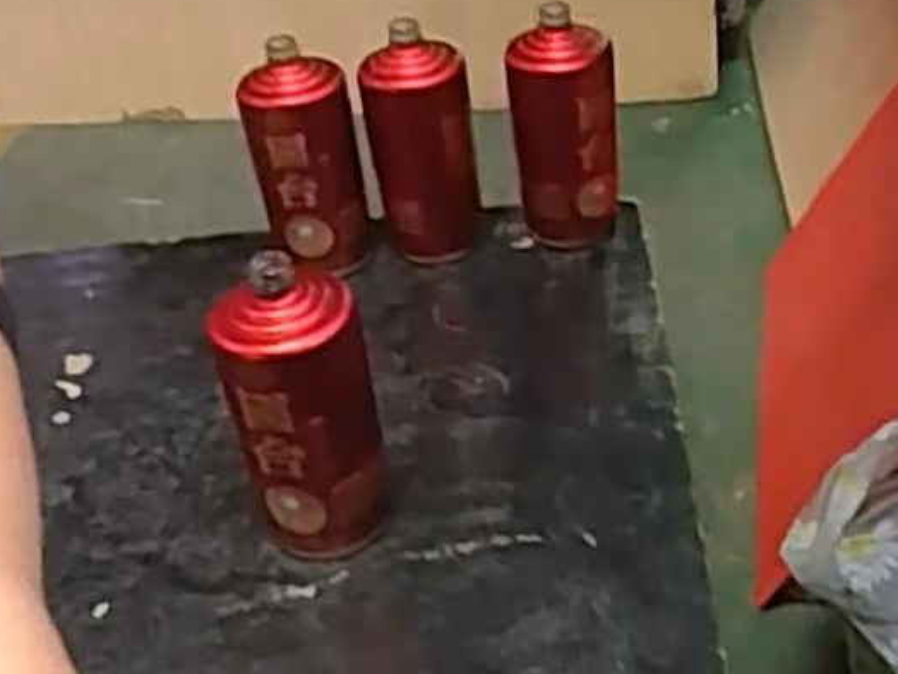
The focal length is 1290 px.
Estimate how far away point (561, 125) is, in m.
0.970
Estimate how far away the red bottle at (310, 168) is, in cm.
100.2
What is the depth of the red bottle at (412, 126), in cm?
100.9
